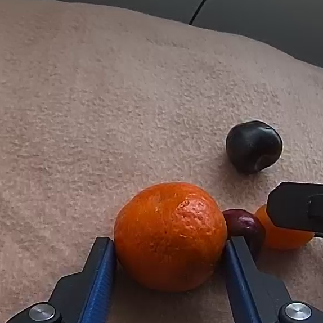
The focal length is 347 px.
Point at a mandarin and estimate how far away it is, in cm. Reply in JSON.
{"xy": [170, 235], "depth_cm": 10.9}
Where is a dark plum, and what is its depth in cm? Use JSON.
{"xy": [254, 147], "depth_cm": 16.3}
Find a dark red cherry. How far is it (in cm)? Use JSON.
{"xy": [243, 224], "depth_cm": 13.5}
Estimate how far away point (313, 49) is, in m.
0.414
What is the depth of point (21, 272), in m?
0.114
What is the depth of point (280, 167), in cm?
18.4
